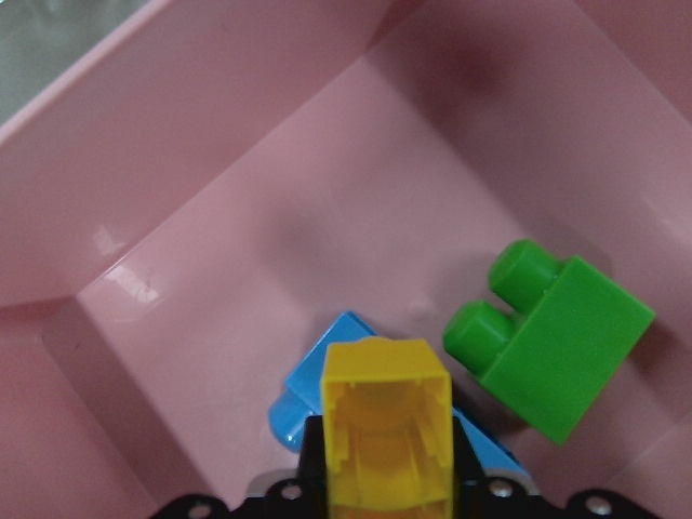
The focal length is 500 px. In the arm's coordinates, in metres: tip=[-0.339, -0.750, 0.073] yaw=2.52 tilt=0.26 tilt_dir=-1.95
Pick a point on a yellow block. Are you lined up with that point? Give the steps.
Yellow block: at (385, 388)
Going straight down, the gripper lands at: (387, 441)
Error right in the image: about 0.000 m
Error up in the image: about 0.019 m
Image right, in the arm's axes = (cos(yaw), sin(yaw)) = (cos(2.52), sin(2.52)) = (-0.813, 0.582)
Image up, in the arm's axes = (-sin(yaw), cos(yaw)) = (-0.582, -0.813)
Move = error right * image right + error up * image up = 0.000 * (-0.813, 0.582) + 0.019 * (-0.582, -0.813) = (-0.011, -0.015) m
New position = tip + move = (-0.339, -0.750) + (-0.011, -0.015) = (-0.350, -0.765) m
Length of the move = sqrt((-0.011)^2 + (-0.015)^2) = 0.019 m
Lined up (within 0.02 m)? 0.019 < 0.02, so yes
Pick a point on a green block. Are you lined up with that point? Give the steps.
Green block: at (546, 357)
Going straight down, the gripper lands at: (387, 441)
Error right in the image: about 0.063 m
Error up in the image: about 0.023 m
Image right, in the arm's axes = (cos(yaw), sin(yaw)) = (cos(2.52), sin(2.52)) = (-0.813, 0.582)
Image up, in the arm's axes = (-sin(yaw), cos(yaw)) = (-0.582, -0.813)
Move = error right * image right + error up * image up = 0.063 * (-0.813, 0.582) + 0.023 * (-0.582, -0.813) = (-0.065, 0.018) m
New position = tip + move = (-0.339, -0.750) + (-0.065, 0.018) = (-0.404, -0.732) m
Length of the move = sqrt((-0.065)^2 + 0.018^2) = 0.067 m
Lined up (within 0.02 m)? 0.067 >= 0.02, so no
